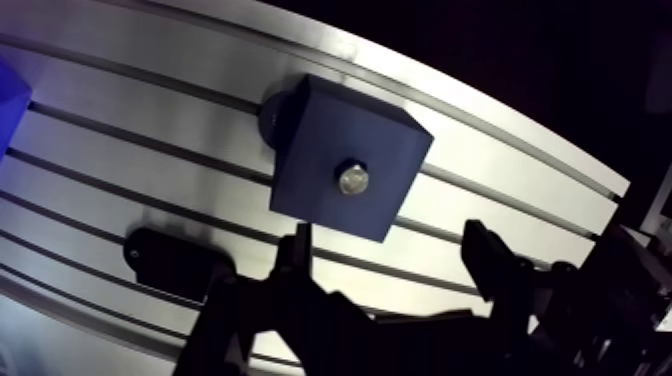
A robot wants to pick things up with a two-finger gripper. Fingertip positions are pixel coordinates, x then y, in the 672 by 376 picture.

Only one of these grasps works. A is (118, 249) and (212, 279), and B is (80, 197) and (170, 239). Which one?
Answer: A

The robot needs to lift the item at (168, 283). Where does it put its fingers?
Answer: [[119, 251], [213, 277]]

